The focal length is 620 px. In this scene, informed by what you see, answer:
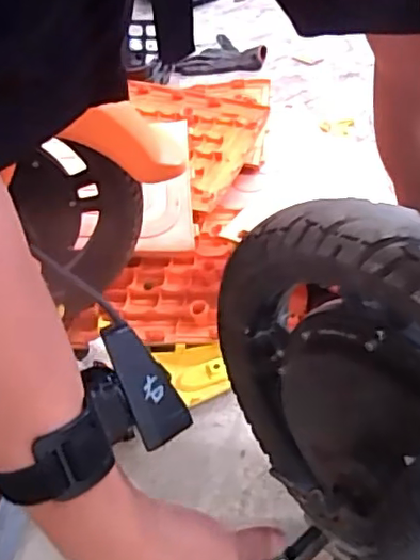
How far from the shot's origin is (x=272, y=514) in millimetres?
637

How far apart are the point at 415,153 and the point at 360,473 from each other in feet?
0.998

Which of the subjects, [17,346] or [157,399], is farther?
[157,399]

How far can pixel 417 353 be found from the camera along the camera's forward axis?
0.373m

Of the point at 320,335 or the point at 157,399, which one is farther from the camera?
the point at 320,335

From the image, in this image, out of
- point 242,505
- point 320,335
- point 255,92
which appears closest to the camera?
point 320,335

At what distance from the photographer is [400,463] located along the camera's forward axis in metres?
0.394

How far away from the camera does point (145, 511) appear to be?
1.146ft

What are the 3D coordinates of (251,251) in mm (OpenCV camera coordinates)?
(30, -21, 439)

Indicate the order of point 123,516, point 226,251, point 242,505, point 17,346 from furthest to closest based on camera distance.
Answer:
point 226,251 → point 242,505 → point 123,516 → point 17,346

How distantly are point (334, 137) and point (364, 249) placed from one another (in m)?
0.847

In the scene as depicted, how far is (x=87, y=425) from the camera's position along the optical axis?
32.0 centimetres

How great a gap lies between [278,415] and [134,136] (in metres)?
0.342

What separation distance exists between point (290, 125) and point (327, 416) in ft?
2.752

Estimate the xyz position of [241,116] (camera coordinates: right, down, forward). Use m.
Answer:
(0.055, -0.273, 1.026)

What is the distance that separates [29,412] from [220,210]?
67.7 centimetres

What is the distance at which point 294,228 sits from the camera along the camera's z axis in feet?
1.276

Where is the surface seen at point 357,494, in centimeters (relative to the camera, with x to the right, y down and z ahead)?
(10.1, 14.5, 42.0)

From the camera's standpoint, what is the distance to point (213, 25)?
5.350 feet

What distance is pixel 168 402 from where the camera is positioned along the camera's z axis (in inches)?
14.03

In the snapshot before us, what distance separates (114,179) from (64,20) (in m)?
0.341

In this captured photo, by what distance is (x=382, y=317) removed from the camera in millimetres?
391

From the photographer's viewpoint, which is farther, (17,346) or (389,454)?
(389,454)
